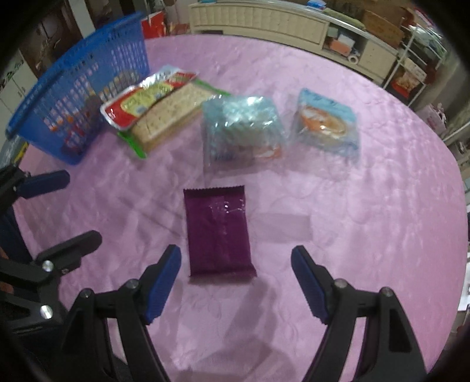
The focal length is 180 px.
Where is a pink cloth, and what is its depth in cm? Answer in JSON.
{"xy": [385, 219], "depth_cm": 15.1}
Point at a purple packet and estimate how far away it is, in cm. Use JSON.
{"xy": [216, 220], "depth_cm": 14.8}
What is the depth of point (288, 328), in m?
0.12
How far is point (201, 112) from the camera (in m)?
0.20
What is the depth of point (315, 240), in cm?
14.8
